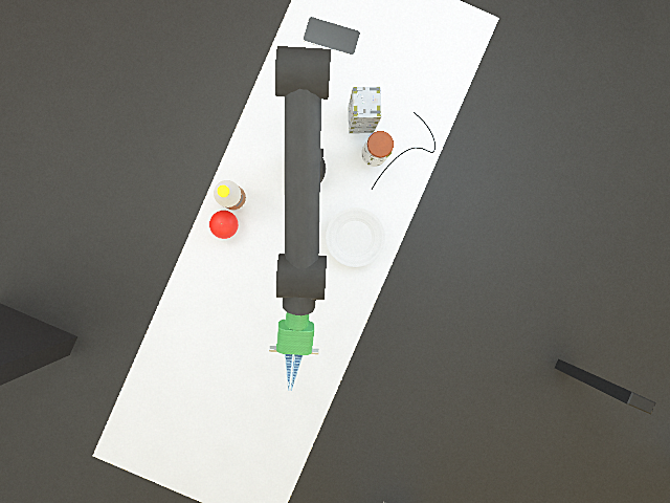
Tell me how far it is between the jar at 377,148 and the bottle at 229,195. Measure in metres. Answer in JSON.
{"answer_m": 0.39}
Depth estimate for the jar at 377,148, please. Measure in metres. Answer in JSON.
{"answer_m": 1.46}
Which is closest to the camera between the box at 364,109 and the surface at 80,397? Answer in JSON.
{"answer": "box at 364,109"}
